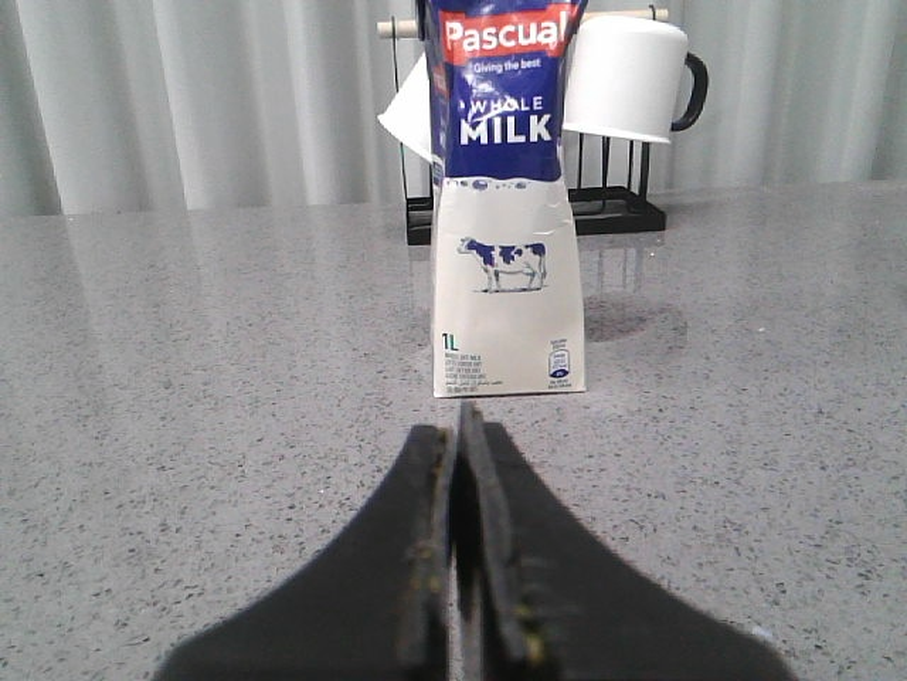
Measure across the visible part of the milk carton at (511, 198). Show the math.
Actual span ≈ 5.7 cm
Edges: (435, 198), (567, 198)
Span in pixels = 567 - 435 = 132 px
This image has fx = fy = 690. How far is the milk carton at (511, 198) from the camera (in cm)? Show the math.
Depth = focal length × actual span / span in pixels = 690 × 5.7 / 132 = 29.8 cm
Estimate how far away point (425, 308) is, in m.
0.461
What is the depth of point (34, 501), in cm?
27.8
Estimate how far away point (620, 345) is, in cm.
39.3
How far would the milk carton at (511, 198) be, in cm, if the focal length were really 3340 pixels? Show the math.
Depth = focal length × actual span / span in pixels = 3340 × 5.7 / 132 = 144.2 cm
